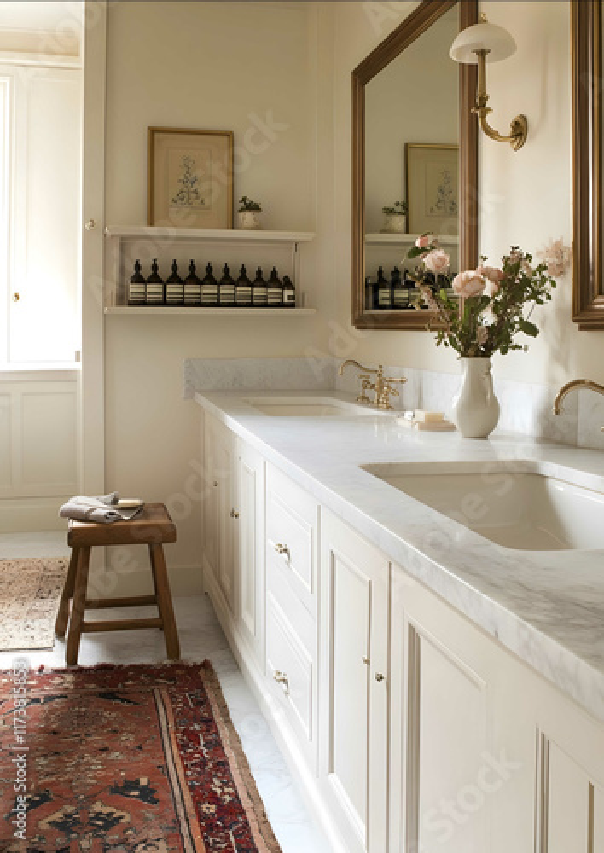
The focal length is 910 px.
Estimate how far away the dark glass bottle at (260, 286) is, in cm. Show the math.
Edge pixels: (258, 266), (260, 306)
Actual size ≈ 16.6 cm
Size in pixels = √((260 - 258)² + (306 - 266)²) = 40 px
Distance = focal length · actual size / size in pixels = 910 · 16.6 / 40 = 377.7 cm
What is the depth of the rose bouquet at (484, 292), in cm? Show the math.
Edge pixels: (414, 284), (556, 284)
Actual size ≈ 34.1 cm
Size in pixels = 556 - 414 = 142 px
Distance = focal length · actual size / size in pixels = 910 · 34.1 / 142 = 218.5 cm
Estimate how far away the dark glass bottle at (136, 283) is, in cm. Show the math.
Edge pixels: (136, 260), (136, 305)
Actual size ≈ 18.2 cm
Size in pixels = 305 - 260 = 45 px
Distance = focal length · actual size / size in pixels = 910 · 18.2 / 45 = 368.0 cm
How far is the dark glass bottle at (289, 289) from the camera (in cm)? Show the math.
Edge pixels: (287, 275), (287, 307)
Actual size ≈ 13.2 cm
Size in pixels = 307 - 275 = 32 px
Distance = focal length · actual size / size in pixels = 910 · 13.2 / 32 = 375.4 cm
